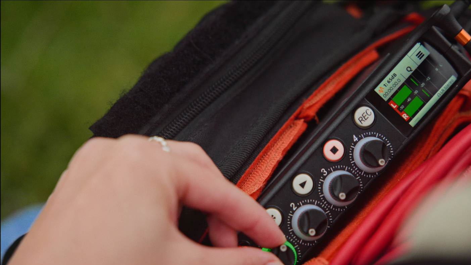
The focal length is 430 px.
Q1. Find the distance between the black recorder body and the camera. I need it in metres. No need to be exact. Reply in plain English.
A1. The black recorder body appears at a camera distance of 0.21 meters.

